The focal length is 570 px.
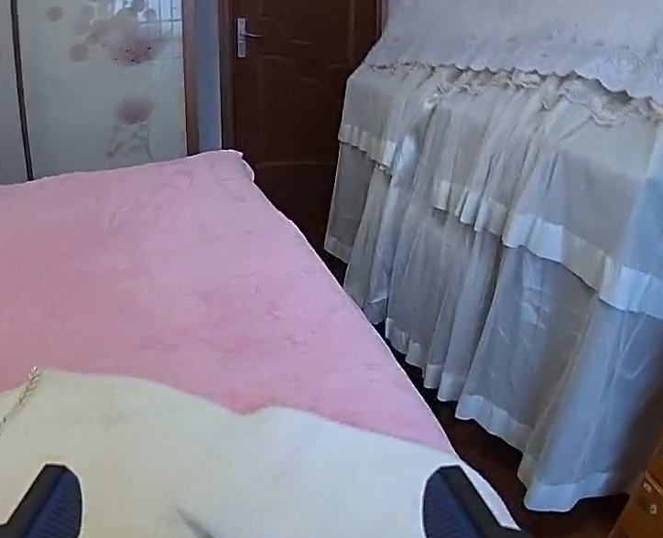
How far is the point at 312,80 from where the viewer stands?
3.025 meters

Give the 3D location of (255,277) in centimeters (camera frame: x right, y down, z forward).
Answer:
(-12.1, 1.4, 89.5)

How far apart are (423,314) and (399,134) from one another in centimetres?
52.3

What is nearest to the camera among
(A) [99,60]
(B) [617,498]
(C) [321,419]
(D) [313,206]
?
(C) [321,419]

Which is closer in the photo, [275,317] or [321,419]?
[321,419]

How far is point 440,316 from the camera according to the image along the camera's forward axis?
141.6 centimetres

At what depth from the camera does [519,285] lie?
1.153 metres

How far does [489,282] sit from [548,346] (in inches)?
8.73

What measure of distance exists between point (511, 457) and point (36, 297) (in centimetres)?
113.6

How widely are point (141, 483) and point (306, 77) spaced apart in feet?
9.307

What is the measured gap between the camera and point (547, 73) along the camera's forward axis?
1.137m

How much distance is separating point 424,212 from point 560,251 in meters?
0.501

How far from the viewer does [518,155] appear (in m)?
1.137

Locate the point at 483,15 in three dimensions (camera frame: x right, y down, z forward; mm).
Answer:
(459, -737, 1471)

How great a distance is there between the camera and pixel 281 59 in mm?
2925

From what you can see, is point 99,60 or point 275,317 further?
point 99,60

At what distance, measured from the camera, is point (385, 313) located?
67.56 inches

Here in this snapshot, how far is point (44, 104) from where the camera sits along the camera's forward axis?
2059mm

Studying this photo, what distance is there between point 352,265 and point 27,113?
149.7 cm

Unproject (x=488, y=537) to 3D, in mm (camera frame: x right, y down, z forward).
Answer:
(30, 48, 92)

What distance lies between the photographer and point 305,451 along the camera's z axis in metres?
0.519

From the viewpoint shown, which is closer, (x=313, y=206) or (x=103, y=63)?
(x=103, y=63)

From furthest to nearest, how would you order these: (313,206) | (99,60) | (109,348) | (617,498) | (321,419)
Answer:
(313,206) → (99,60) → (617,498) → (109,348) → (321,419)
